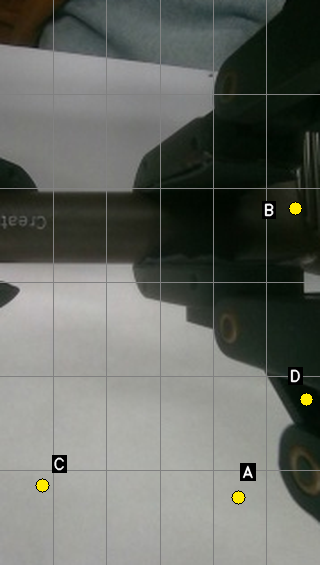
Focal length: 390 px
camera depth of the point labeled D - 2.7in
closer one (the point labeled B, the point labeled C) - the point labeled B
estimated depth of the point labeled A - 6.0in
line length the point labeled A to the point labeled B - 4.7in
